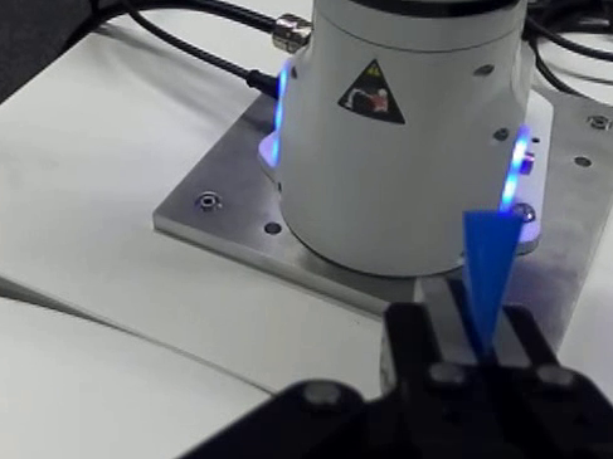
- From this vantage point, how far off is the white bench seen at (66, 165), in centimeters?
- 58.4 cm
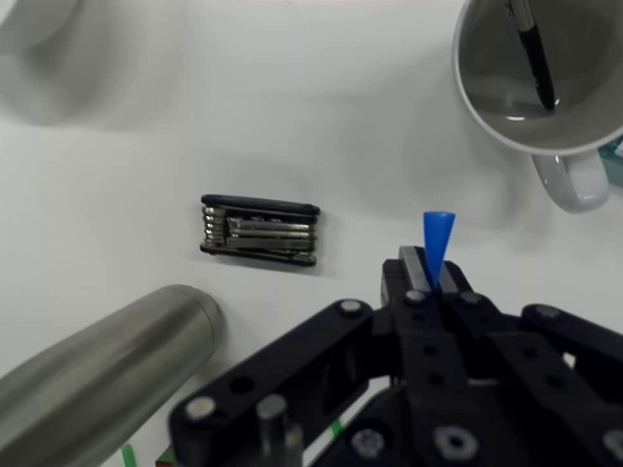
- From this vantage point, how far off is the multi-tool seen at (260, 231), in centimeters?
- 31.5 cm
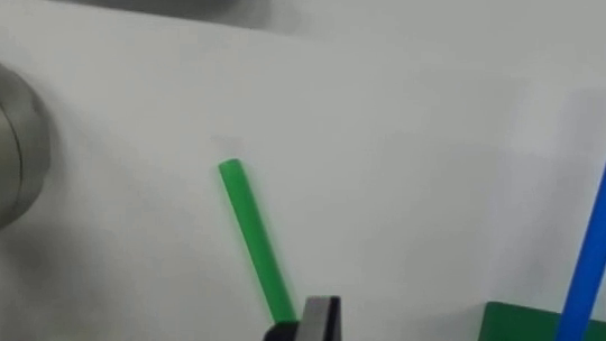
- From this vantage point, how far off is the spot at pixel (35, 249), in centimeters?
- 32.0 cm
